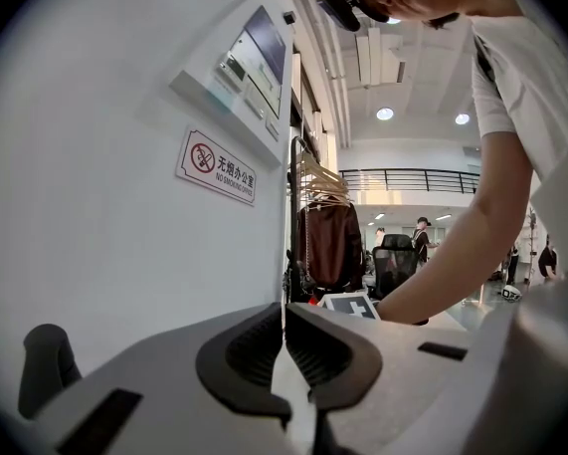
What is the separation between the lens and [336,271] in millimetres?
1056

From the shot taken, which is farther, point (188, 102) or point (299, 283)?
point (299, 283)

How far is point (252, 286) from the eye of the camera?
43.2cm

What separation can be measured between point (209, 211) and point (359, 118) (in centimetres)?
615.2

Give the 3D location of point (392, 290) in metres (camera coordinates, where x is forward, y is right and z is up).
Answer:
(1.339, 1.162, -0.665)

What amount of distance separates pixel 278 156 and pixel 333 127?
4759 mm

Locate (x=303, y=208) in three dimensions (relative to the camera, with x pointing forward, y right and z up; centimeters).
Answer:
(127.7, 17.1, 16.3)

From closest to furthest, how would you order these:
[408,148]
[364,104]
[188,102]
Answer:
[188,102]
[364,104]
[408,148]

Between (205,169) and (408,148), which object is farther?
(408,148)

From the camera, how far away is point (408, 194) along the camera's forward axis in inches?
161.53

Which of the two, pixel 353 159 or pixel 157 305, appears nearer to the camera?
pixel 157 305

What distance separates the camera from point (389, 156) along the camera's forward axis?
14.373 ft

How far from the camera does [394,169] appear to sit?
4.297 metres

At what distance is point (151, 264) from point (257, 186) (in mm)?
366

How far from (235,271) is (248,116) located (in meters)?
0.414

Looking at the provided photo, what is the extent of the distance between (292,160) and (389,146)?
5.903m

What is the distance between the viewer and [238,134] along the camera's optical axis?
14.33 inches

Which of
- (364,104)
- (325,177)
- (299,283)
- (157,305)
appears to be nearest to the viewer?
(157,305)

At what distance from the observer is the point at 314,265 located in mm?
1168

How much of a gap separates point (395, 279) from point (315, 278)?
970mm

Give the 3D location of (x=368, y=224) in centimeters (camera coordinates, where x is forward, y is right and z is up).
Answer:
(547.6, 332.5, 12.7)

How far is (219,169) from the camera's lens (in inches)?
12.96

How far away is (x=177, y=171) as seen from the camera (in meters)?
0.234
